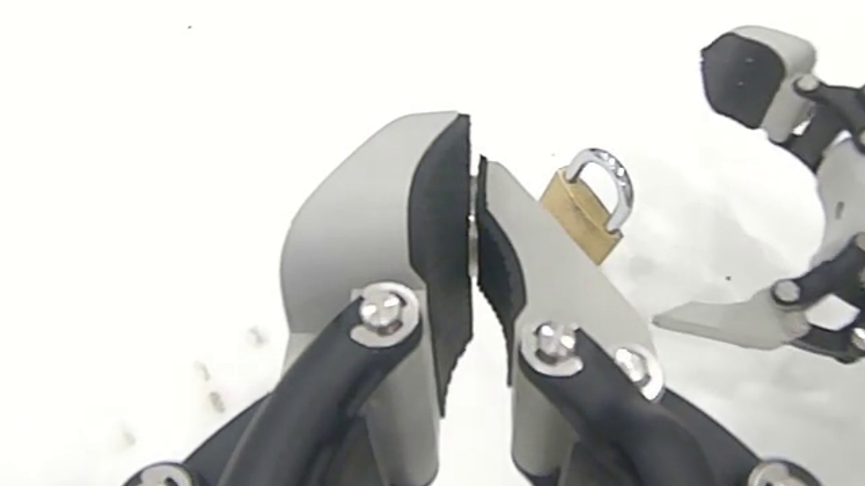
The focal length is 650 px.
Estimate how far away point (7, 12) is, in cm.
32.3
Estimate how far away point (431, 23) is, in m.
0.39
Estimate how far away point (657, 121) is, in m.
0.40
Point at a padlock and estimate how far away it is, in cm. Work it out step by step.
Position in the image: (590, 206)
Opposite edges: (566, 166), (621, 229)
Size in the image = √((621 − 566)² + (229 − 166)²) = 84 px
Actual size ≈ 3.9 cm
Depth = focal length × actual size ÷ size in the image = 650 × 3.9 ÷ 84 = 30.2 cm
